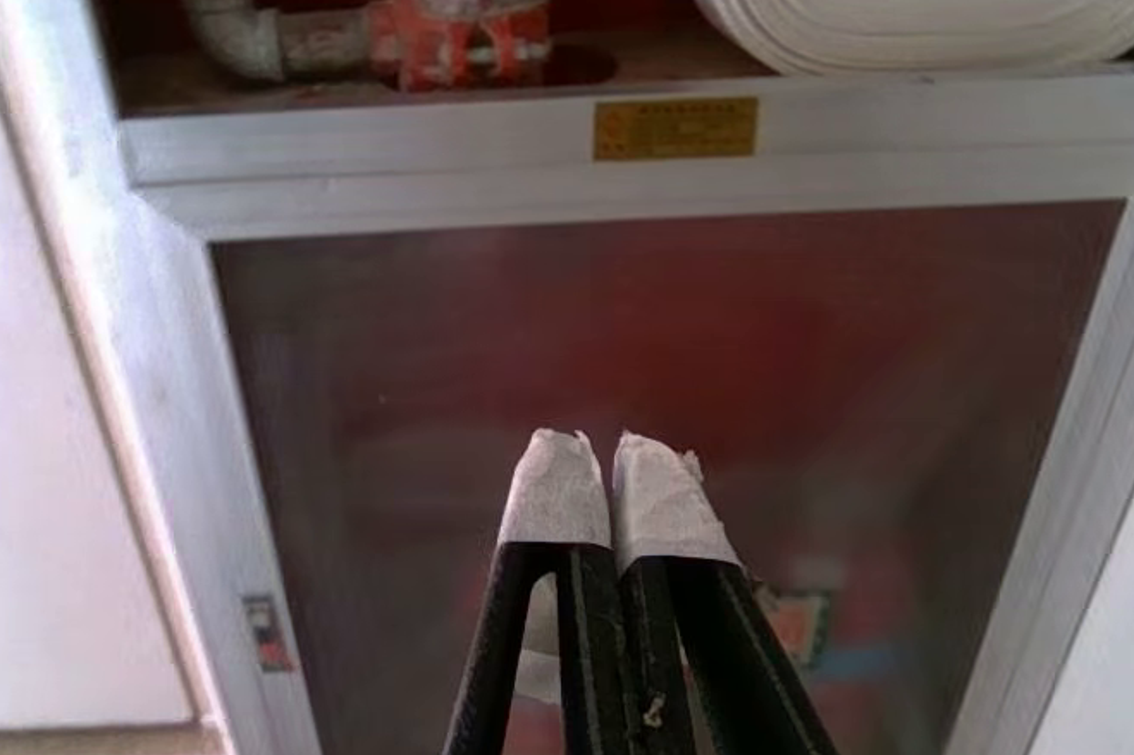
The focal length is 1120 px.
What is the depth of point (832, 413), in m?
0.764
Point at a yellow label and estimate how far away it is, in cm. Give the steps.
Pixel: (684, 128)
Edges: (595, 131), (756, 125)
Apparent size = √((756 - 595)² + (131 - 125)²) = 161 px
Real size ≈ 9.2 cm
Distance from the camera = focal length · real size / apparent size = 1120 · 9.2 / 161 = 64.0 cm
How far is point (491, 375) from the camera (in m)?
0.739
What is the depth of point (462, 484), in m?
0.795
